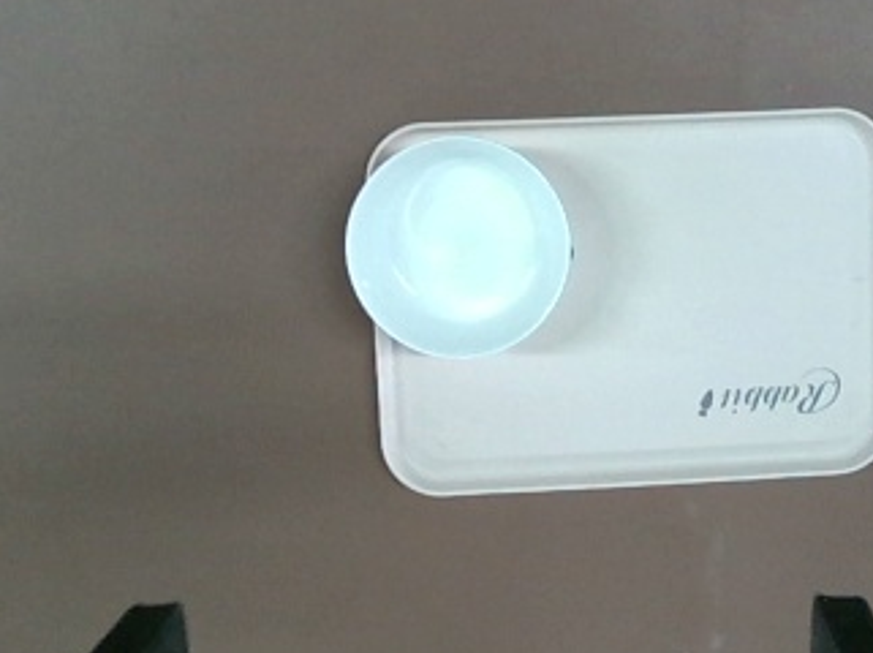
How much do the fingers need to go left or right to get in line with the white bowl at pixel [458, 229]? (Unit: cm) Return JSON. Count right as positive.
=> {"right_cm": -5.5}
Robot, how far forward along the approach axis is the white bowl at pixel [458, 229] from your fingertips? (Unit: cm) Return JSON.
=> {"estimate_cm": 43.9}
Which direction, up or down in its own view, must the hand go to point right at the white bowl at pixel [458, 229]? Return JSON.
=> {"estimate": "up"}
